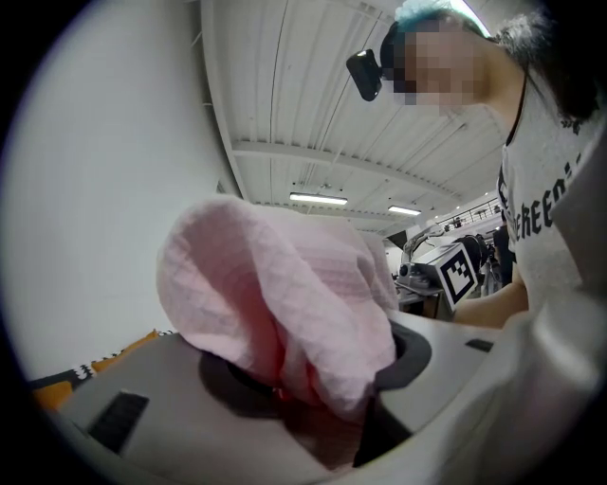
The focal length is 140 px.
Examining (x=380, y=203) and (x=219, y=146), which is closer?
(x=219, y=146)

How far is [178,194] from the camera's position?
955 millimetres

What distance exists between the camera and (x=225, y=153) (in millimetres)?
1661

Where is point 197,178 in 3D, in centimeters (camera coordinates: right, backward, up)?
(-114.2, -119.8, 67.8)

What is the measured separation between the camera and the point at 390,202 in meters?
3.362

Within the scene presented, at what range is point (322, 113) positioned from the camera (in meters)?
1.290

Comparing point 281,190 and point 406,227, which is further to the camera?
point 406,227

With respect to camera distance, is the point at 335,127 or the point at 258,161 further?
the point at 258,161

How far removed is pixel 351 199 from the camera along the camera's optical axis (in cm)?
324.8

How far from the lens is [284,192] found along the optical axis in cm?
289.9

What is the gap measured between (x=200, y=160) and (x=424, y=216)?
5321 mm

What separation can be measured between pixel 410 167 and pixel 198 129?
3205mm

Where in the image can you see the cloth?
(285, 313)

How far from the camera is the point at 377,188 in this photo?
279.8 centimetres

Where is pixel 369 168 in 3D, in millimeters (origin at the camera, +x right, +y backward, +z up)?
(1018, -2097, 1249)

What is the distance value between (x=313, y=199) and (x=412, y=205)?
9.483 ft

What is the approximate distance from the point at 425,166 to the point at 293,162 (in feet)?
7.999

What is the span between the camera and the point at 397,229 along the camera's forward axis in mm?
4335
